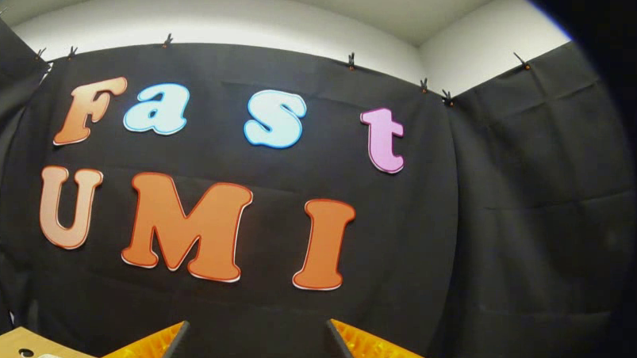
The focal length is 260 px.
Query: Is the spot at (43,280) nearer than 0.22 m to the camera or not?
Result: no
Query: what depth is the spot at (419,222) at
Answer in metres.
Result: It's 0.907 m away.
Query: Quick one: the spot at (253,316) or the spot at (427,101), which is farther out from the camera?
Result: The spot at (427,101) is deeper.
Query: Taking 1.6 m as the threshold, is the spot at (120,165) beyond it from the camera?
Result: no
